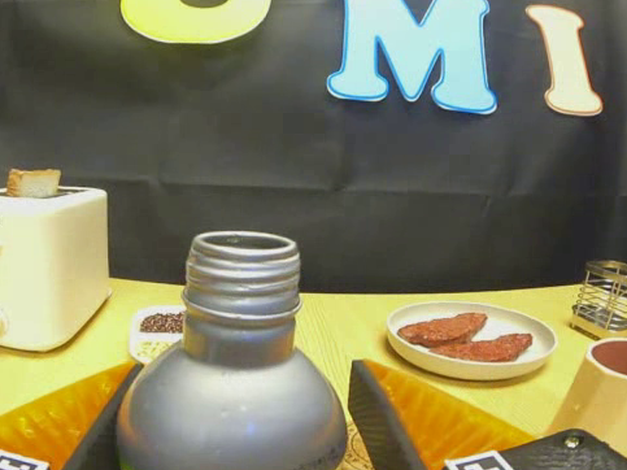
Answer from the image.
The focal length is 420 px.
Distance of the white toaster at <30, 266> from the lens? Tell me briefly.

Depth: 0.291m.

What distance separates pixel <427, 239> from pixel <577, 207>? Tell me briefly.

0.403m

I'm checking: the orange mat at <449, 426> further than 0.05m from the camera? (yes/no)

yes

